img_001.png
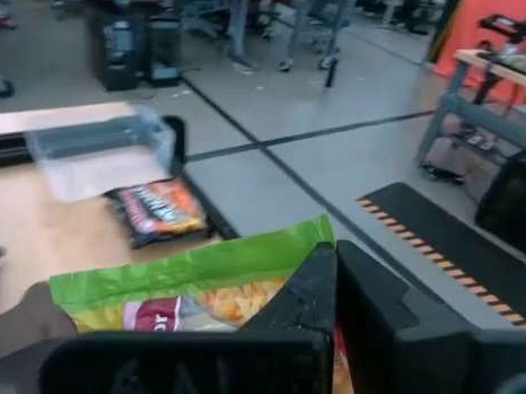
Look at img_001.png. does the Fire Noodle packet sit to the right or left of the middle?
left

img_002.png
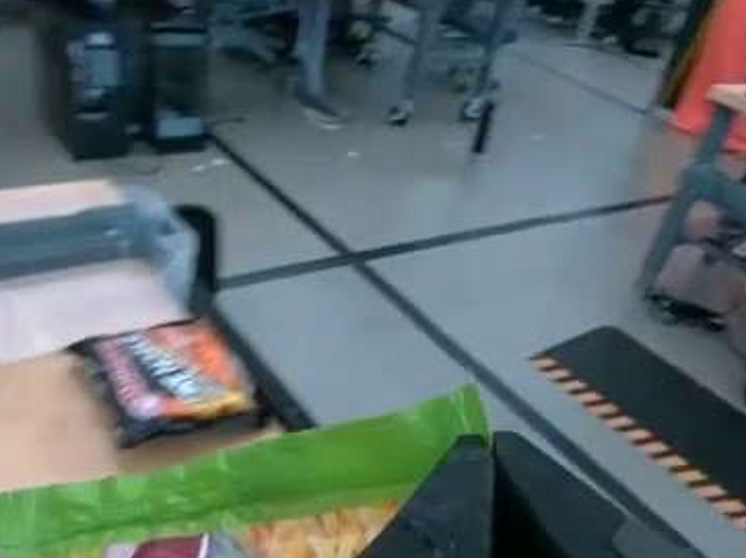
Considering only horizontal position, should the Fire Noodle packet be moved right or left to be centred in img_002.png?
right

